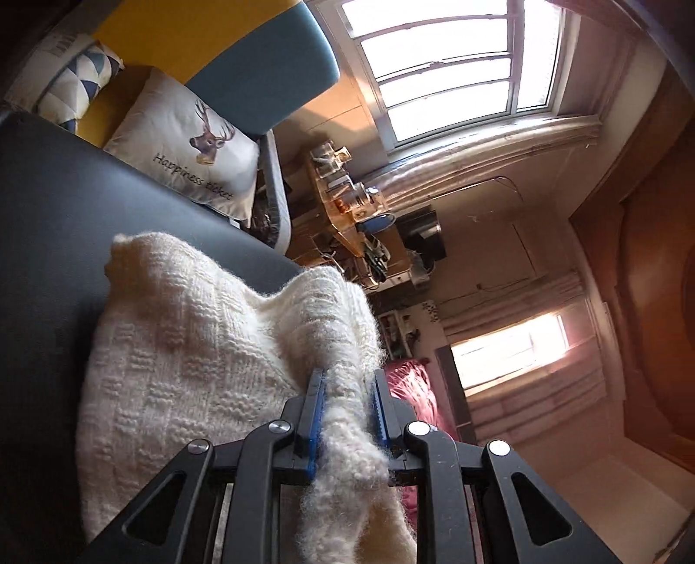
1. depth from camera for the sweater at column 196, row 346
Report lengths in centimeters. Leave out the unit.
10.9
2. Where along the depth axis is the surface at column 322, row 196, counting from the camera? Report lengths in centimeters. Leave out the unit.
113.1
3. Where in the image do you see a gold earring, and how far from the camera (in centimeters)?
No gold earring visible.
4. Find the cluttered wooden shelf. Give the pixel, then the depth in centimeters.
column 347, row 195, 131.4 cm
